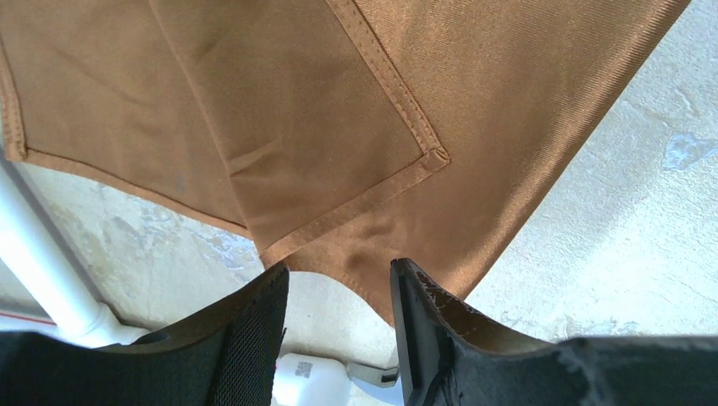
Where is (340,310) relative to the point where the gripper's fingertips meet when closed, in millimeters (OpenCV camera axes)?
(-7, 40, 79)

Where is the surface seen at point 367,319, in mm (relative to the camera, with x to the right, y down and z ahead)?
(2, 70, 227)

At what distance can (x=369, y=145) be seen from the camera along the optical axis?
0.156 metres

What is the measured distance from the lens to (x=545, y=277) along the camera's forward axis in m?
0.179

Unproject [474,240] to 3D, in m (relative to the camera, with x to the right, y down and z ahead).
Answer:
(0.051, 0.016, 0.169)

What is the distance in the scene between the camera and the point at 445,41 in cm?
12.6

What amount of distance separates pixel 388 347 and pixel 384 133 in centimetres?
15.2

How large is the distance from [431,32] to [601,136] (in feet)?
0.244

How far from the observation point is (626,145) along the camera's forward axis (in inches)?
5.29

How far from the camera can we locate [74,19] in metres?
0.148

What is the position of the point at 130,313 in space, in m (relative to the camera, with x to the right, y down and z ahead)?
(-0.183, 0.084, 0.282)

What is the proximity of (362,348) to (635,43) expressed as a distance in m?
0.217

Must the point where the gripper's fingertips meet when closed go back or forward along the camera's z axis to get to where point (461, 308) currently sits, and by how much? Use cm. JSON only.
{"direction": "back", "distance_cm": 5.3}

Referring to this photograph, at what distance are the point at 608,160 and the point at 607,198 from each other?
18 millimetres

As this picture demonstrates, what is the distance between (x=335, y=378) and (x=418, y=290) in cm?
16.8

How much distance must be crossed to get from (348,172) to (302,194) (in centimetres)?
2.7

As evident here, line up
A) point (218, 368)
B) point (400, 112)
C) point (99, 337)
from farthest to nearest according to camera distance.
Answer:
point (99, 337) → point (400, 112) → point (218, 368)

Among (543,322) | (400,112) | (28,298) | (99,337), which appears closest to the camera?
(400,112)

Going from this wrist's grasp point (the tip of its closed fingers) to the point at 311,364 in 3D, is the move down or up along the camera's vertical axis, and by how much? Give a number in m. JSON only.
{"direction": "down", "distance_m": 0.084}

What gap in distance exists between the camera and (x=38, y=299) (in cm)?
23.6

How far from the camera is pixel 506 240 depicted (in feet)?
0.547

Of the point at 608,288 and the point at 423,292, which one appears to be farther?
the point at 608,288

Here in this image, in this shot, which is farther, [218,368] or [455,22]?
[455,22]

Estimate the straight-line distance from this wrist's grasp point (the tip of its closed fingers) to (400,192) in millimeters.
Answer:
44

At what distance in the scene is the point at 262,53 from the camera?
141 mm

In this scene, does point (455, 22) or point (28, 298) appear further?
point (28, 298)

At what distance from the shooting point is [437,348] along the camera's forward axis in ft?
0.240
